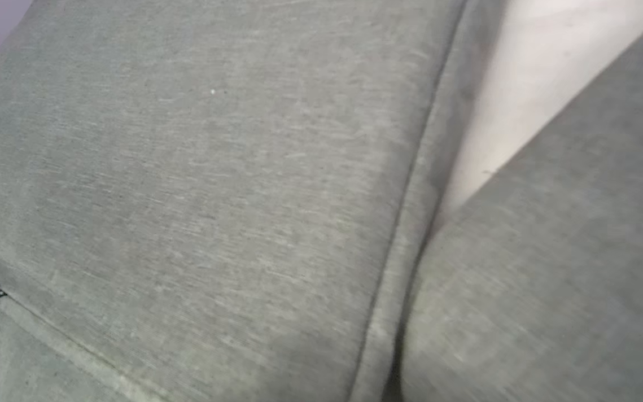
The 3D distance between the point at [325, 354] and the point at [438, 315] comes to 3.1 centimetres.
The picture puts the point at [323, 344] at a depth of 9.8 centimetres.
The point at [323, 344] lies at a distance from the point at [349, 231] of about 3.0 centimetres.
